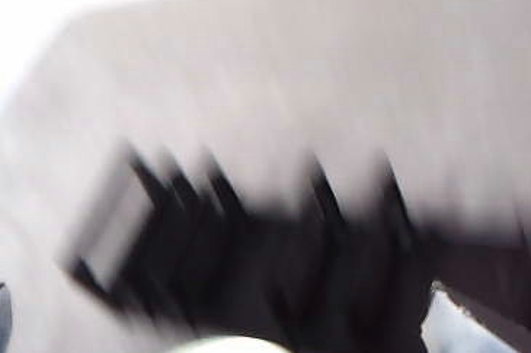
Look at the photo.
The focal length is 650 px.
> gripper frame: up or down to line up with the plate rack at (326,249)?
Down
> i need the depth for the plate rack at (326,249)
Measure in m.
0.474 m
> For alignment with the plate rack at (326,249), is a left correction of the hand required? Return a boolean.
False
